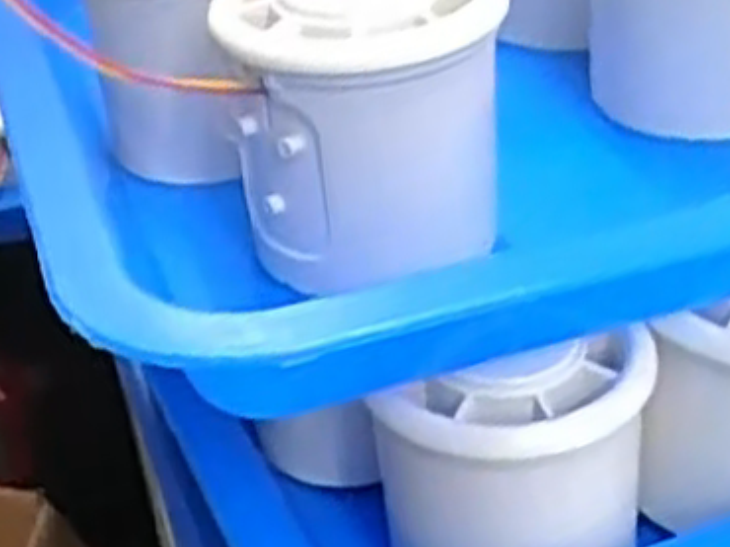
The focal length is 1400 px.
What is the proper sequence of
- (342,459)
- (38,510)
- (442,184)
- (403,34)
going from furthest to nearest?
(38,510)
(342,459)
(442,184)
(403,34)

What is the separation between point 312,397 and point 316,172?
48mm

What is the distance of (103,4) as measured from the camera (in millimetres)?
308

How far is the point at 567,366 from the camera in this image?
0.901ft

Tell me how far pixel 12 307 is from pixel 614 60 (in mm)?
728

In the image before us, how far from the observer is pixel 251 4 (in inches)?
10.98

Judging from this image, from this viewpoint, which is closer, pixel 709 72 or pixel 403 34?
pixel 403 34

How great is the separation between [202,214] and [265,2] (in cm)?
7.5

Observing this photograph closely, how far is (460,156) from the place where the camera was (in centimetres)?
28.3

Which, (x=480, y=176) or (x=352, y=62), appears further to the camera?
(x=480, y=176)

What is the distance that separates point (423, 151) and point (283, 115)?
2.9cm

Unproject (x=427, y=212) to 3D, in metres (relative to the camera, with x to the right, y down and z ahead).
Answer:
(0.013, -0.013, 0.292)

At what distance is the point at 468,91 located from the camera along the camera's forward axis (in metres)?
0.270

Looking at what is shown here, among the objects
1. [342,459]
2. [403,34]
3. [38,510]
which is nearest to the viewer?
[403,34]

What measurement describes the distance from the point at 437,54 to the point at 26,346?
32.77 inches

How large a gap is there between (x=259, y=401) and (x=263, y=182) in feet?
0.188

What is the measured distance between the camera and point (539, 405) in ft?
0.881

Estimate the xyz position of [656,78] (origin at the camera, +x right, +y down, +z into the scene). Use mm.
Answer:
(68, -46, 336)

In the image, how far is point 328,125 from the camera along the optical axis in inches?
10.24

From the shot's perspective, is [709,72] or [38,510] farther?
[38,510]

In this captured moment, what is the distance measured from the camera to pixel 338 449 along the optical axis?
322 mm

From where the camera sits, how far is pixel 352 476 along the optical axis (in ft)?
1.075

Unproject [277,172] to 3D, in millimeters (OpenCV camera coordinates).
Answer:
(-17, -20, 277)
